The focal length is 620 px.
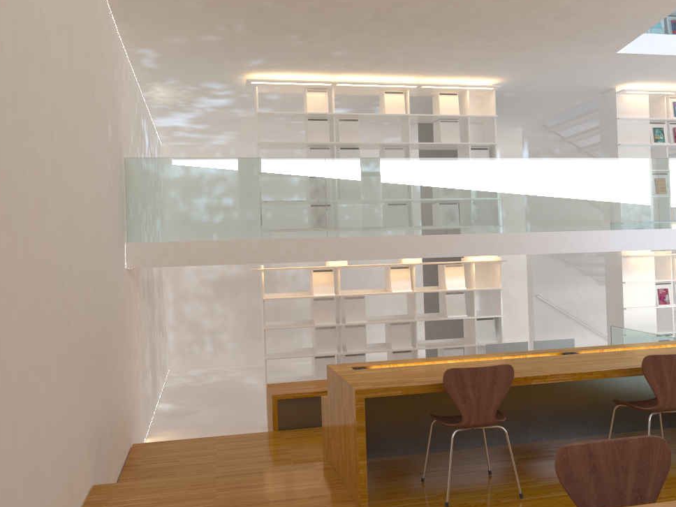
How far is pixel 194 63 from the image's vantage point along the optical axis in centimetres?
631

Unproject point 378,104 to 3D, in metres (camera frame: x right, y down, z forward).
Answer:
(0.54, -2.00, 8.30)

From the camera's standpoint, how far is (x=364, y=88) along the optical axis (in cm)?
717

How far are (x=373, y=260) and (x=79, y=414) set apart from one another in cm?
837

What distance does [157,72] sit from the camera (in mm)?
6573

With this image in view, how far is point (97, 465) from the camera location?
149 inches

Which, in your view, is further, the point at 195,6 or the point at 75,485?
the point at 195,6

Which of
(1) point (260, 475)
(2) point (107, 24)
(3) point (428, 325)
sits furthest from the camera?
(3) point (428, 325)

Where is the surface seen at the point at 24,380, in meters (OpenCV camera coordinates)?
(-1.20, 0.49, 2.36)

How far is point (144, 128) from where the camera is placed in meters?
7.56

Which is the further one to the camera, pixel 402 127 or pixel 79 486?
pixel 402 127

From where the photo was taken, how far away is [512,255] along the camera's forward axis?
1200 centimetres

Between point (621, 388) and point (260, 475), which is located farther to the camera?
point (621, 388)

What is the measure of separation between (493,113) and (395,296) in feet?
15.7

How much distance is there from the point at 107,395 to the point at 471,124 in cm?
541

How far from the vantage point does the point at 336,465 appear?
145 inches

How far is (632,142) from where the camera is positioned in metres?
7.85

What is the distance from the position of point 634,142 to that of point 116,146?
6.25 meters

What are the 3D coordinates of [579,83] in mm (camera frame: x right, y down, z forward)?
(2963, -2082, 7595)

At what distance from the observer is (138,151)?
682 centimetres

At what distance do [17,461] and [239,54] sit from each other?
4.71 m

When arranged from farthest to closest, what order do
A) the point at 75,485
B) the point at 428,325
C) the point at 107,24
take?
the point at 428,325 > the point at 107,24 > the point at 75,485

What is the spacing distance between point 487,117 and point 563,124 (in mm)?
2681
